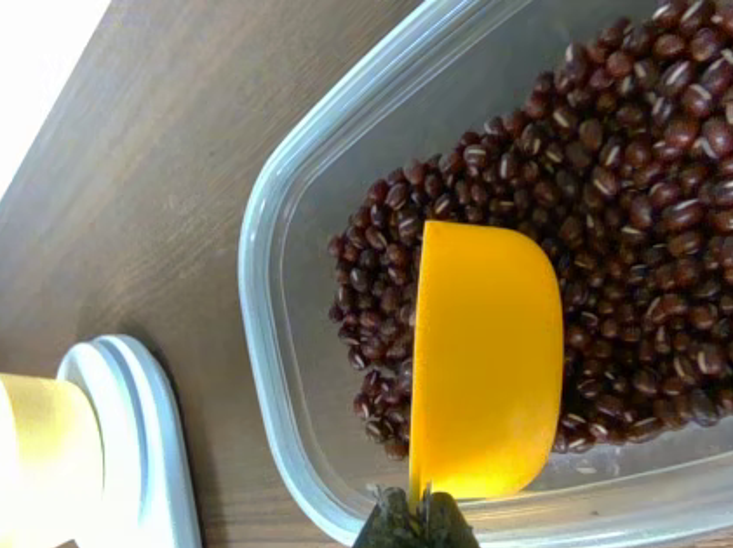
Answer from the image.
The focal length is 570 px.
Operator: What's the span of the yellow scoop along its longest direction? Reply in plain English.
Robot: Looks like 5.8 cm.
Operator: What's the camera's distance to the yellow scoop? Reply in plain English.
Robot: The yellow scoop sits about 11.6 cm away.
Operator: How much jaw opening does the yellow scoop require? Reply in plain English.
Robot: I'd put it at 3.1 cm.
Operator: Please tell me the depth of the scale as seen from the camera. Reply in plain English.
Robot: It's roughly 34.4 cm from the lens.
